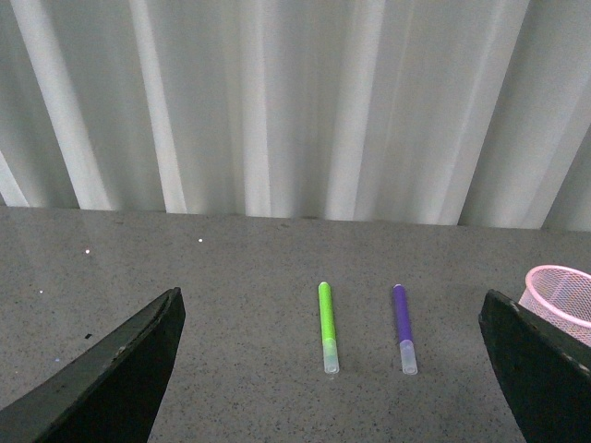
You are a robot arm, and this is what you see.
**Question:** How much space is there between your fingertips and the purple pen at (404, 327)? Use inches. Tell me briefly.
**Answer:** Approximately 14.8in.

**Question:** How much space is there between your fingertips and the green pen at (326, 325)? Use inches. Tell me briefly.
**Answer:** Approximately 13.9in.

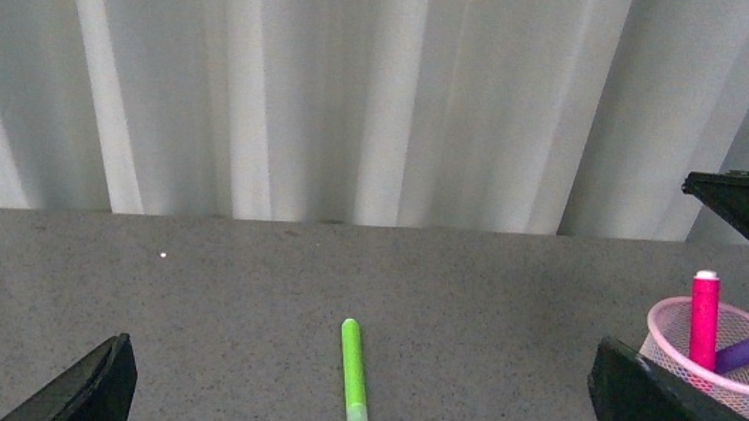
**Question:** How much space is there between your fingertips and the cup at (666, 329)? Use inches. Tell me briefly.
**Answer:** Approximately 14.9in.

